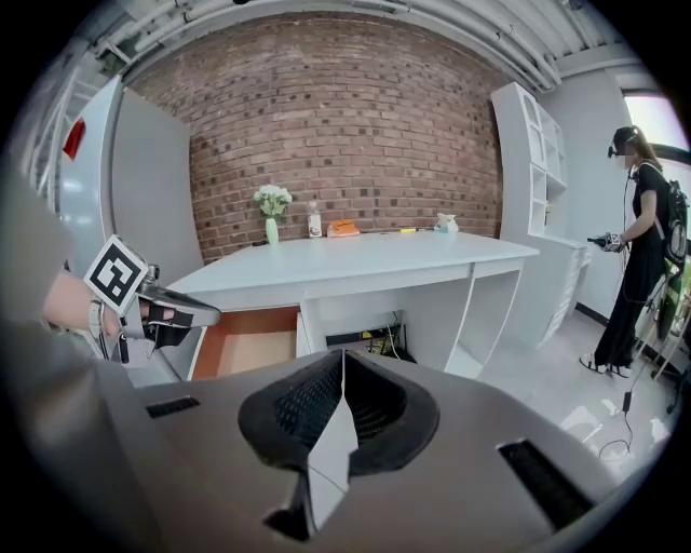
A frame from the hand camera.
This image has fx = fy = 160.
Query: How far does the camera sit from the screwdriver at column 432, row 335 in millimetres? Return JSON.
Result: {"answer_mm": null}
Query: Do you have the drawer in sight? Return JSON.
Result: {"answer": true}
